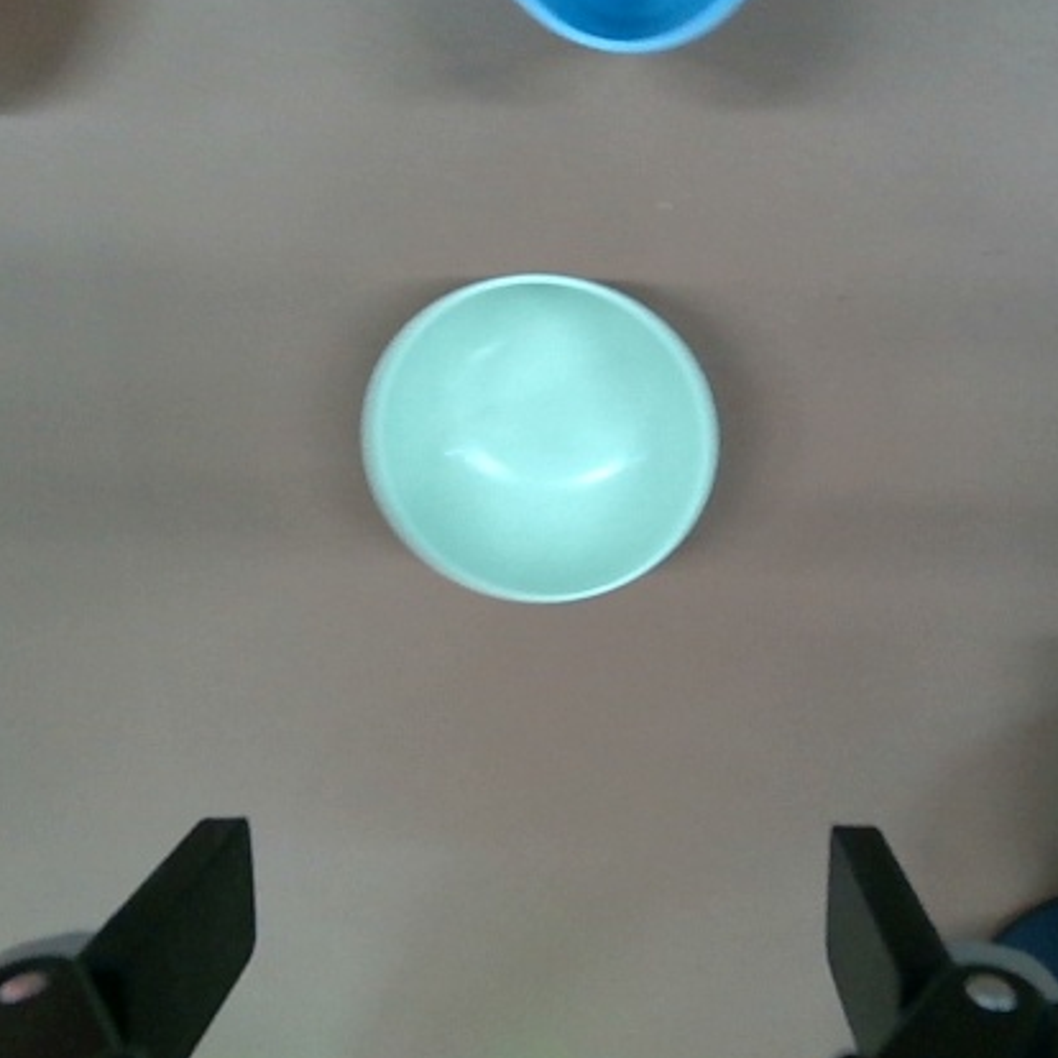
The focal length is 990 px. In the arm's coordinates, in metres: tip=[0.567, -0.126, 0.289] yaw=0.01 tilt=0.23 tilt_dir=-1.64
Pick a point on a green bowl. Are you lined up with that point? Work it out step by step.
Green bowl: pixel (537, 407)
Where the gripper would land: (595, 404)
Offset right in the picture ≈ -0.025 m
Offset up in the picture ≈ -0.003 m
Picture right, in the arm's axes = (cos(yaw), sin(yaw)) = (cos(0.01), sin(0.01)) = (1.000, 0.010)
Picture up, in the arm's axes = (-sin(yaw), cos(yaw)) = (-0.010, 1.000)
Move = offset right × picture right + offset up × picture up = -0.025 × (1.000, 0.010) + (-0.003) × (-0.010, 1.000) = (-0.025, -0.003) m
Goal = tip + move = (0.567, -0.126) + (-0.025, -0.003) = (0.542, -0.129) m
Length of the move = √((-0.025)² + (-0.003)²) = 0.025 m
Lined up (within 0.02 m)? 0.025 ≥ 0.02, so no
